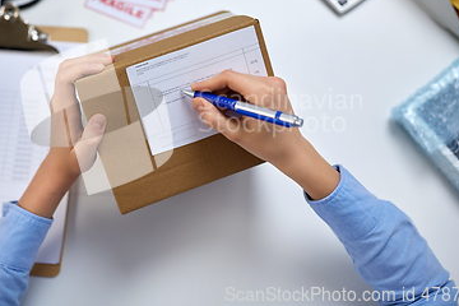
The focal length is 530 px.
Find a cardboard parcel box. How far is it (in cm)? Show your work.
Location: (166, 116)
Endpoints: (117, 203), (227, 12)
Span in the image = √((227 − 117)² + (203 − 12)²) = 220 px
Real span ≈ 22.4 cm
Distance from the camera = focal length × real span ÷ span in the image = 530 × 22.4 ÷ 220 = 54.0 cm
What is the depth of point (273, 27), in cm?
71.6
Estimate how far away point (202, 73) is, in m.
0.539
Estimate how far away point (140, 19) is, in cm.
71.8
